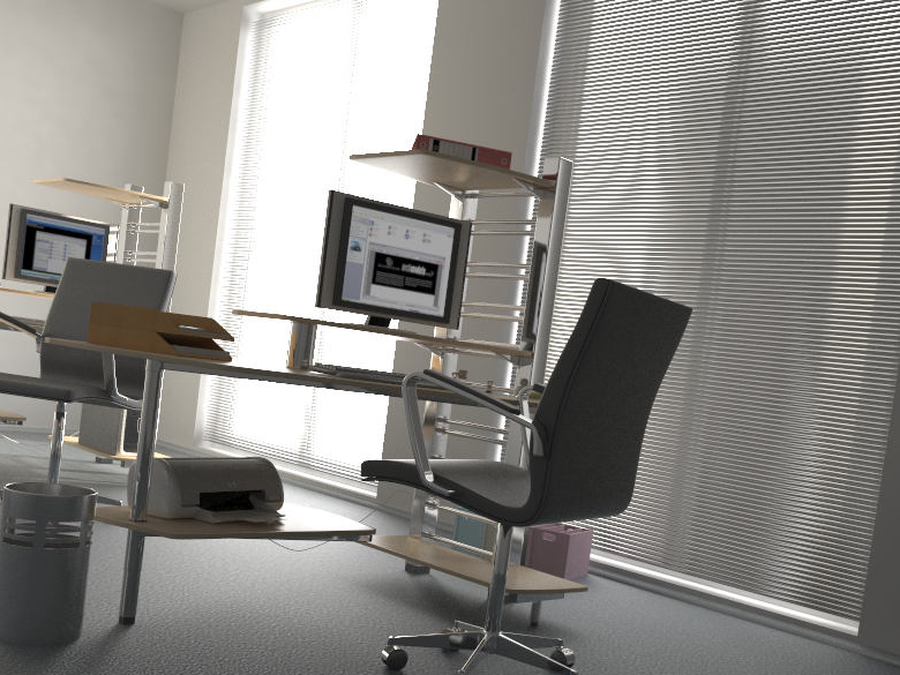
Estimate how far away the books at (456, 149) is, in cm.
353.4
